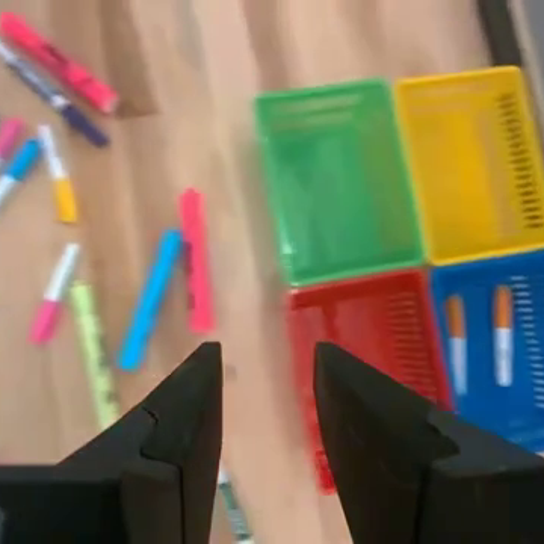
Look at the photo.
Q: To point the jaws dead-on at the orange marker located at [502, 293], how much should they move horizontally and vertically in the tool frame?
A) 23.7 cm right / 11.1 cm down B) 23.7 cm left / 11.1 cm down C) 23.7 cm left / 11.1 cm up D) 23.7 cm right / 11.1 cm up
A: A
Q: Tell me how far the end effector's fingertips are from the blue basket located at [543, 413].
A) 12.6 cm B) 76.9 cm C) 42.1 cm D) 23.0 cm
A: C
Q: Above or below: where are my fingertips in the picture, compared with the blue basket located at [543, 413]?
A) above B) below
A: A
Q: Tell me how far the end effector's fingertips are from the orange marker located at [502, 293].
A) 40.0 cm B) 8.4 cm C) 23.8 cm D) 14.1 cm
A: A
